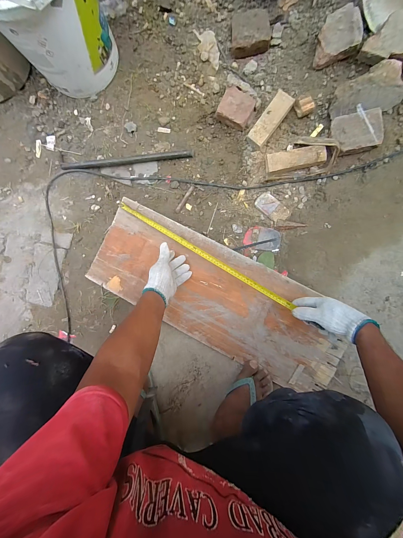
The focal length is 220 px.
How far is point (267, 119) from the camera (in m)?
0.674
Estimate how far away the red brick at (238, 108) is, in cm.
70.3
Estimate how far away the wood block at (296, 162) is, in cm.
68.2
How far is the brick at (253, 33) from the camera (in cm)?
69.3
